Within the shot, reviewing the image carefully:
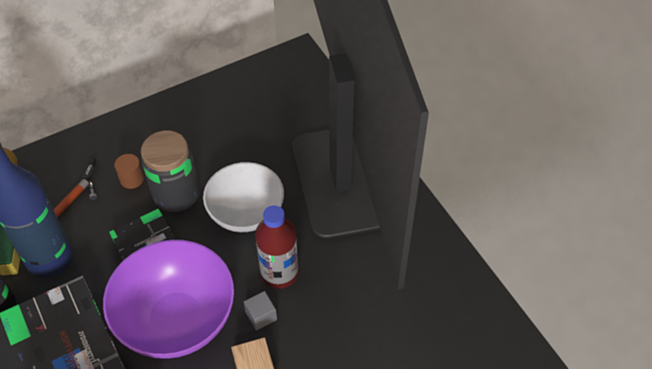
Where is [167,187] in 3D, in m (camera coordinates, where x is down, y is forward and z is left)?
(0.004, 1.330, 0.253)

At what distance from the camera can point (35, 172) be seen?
1.444 meters

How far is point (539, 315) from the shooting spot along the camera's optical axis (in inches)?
84.98

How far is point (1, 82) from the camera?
1.580m

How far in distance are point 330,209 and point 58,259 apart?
43.9cm

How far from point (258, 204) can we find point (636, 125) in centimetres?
155.6

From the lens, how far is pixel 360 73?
113.4 cm

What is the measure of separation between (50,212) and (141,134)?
0.295 m

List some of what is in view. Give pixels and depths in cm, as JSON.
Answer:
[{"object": "bottle", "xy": [277, 248], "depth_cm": 121.4}, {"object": "battery", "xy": [89, 168], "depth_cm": 143.6}]

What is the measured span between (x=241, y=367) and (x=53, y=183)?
50.2 centimetres

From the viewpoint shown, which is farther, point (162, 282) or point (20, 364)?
point (162, 282)

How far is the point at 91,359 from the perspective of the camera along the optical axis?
118.3cm

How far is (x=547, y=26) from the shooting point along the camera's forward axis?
2775 mm

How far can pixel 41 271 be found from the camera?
4.290ft

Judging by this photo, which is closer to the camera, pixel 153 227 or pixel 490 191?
pixel 153 227

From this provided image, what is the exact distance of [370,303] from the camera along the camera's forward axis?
1293 mm

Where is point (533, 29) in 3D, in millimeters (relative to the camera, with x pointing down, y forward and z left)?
(-514, 2767, -690)
